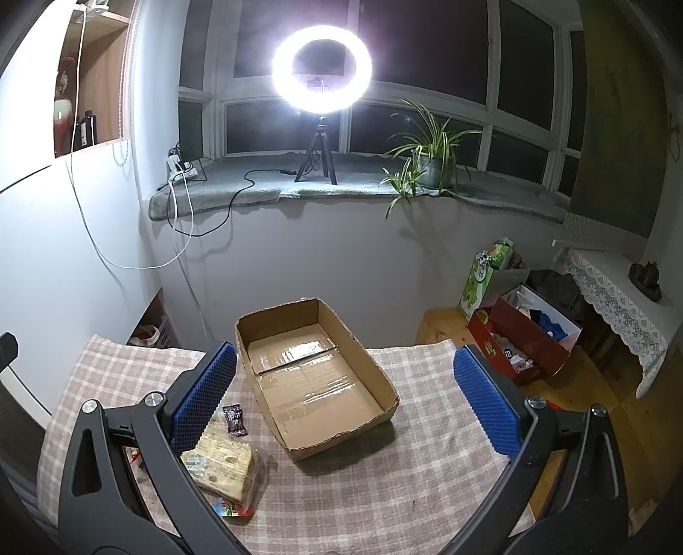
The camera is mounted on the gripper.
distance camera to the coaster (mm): Not in frame.
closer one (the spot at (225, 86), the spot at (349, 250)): spot at (349, 250)
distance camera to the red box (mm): 636
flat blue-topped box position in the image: Not in the image.
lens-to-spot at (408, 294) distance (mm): 893
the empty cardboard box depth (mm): 404
